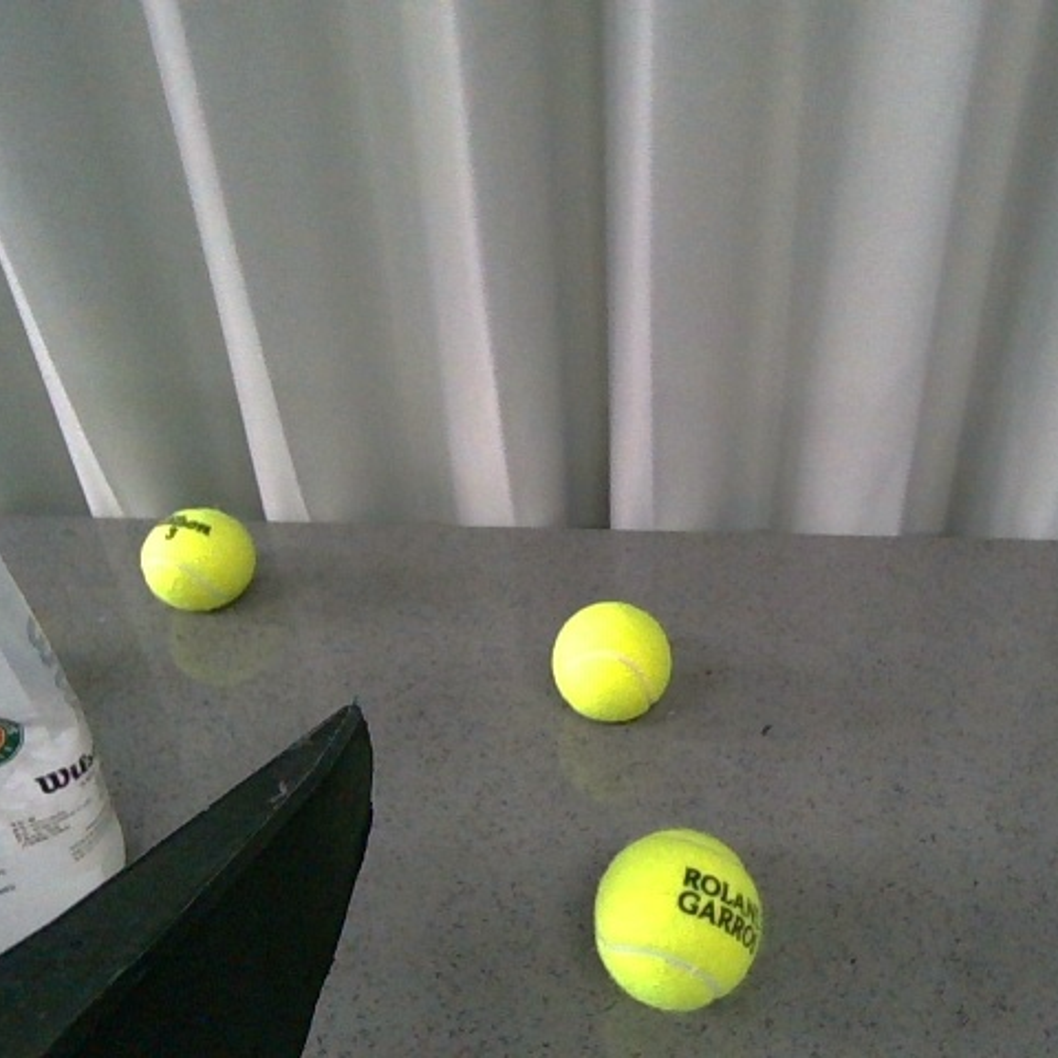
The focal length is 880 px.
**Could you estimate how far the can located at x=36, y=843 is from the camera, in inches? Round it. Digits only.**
13

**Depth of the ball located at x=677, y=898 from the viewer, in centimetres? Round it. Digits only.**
34

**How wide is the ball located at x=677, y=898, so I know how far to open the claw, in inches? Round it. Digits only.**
3

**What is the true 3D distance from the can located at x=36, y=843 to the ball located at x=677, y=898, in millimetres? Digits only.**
253

